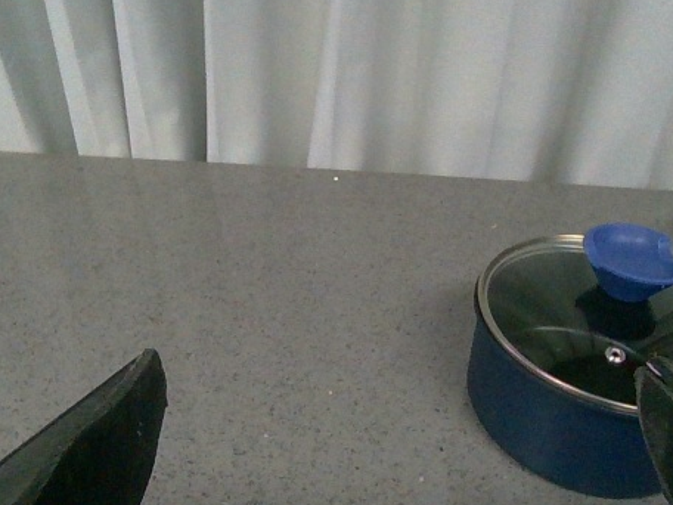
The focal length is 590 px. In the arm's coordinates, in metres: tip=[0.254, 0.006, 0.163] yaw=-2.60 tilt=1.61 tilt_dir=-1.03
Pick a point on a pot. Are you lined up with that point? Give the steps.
Pot: pixel (564, 405)
Going straight down, the gripper lands: below the image
Gap right in the image ≈ 0.117 m
Gap up in the image ≈ 0.162 m
Image right, in the arm's axes = (cos(yaw), sin(yaw)) = (cos(-2.60), sin(-2.60)) = (-0.857, -0.516)
Image up, in the arm's axes = (-sin(yaw), cos(yaw)) = (0.516, -0.857)
Move = gap right × image right + gap up × image up = 0.117 × (-0.857, -0.516) + 0.162 × (0.516, -0.857) = (-0.017, -0.199) m
Target = tip + move = (0.254, 0.006) + (-0.017, -0.199) = (0.237, -0.193) m
Distance to move = √((-0.017)² + (-0.199)²) = 0.200 m
Lined up (within 0.02 m)? 0.200 ≥ 0.02, so no
